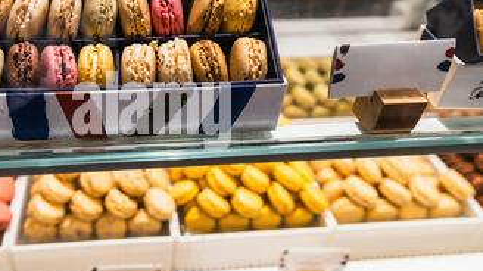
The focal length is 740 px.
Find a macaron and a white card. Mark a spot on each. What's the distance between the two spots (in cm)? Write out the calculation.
Macaron: pixel (28, 15), depth: about 62.5 cm
White card: pixel (389, 67), depth: about 59.2 cm
Difference across the image: about 29.7 cm
Depth difference = 62.5 - 59.2 = 3.3 cm
Straight-line distance = sqrt(difference across the image^2 + depth difference^2) = sqrt(29.7^2 + 3.3^2) = 29.9 cm
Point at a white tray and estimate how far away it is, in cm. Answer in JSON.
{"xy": [86, 254], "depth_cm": 80.6}
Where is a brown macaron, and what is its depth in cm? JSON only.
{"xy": [206, 11], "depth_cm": 64.4}
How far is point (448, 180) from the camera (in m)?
0.848
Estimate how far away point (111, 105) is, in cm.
57.2
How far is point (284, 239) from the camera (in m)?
0.820
